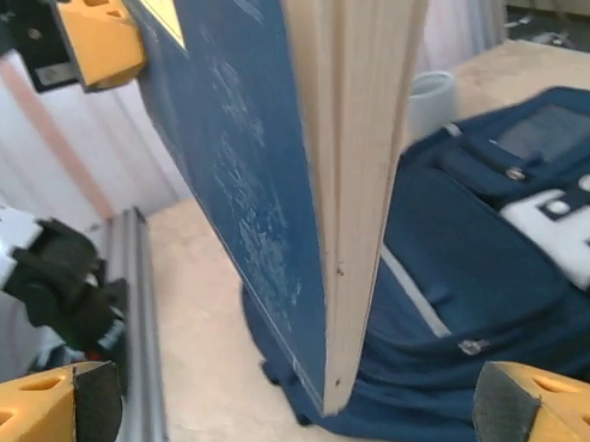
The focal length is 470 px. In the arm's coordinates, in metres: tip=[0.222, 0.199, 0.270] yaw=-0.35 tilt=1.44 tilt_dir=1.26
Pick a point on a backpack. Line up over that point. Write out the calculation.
Backpack: pixel (530, 252)
Where the gripper would land: below the image
Error right in the image ≈ 0.125 m
Error up in the image ≈ 0.228 m
Image right, in the arm's axes = (cos(yaw), sin(yaw)) = (cos(-0.35), sin(-0.35)) = (0.939, -0.343)
Image up, in the arm's axes = (-sin(yaw), cos(yaw)) = (0.343, 0.939)
Move = error right × image right + error up × image up = 0.125 × (0.939, -0.343) + 0.228 × (0.343, 0.939) = (0.196, 0.171) m
New position = tip + move = (0.222, 0.199) + (0.196, 0.171) = (0.418, 0.370) m
Length of the move = √(0.196² + 0.171²) = 0.260 m
Lined up before moving (within 0.02 m)? 0.260 ≥ 0.02, so no
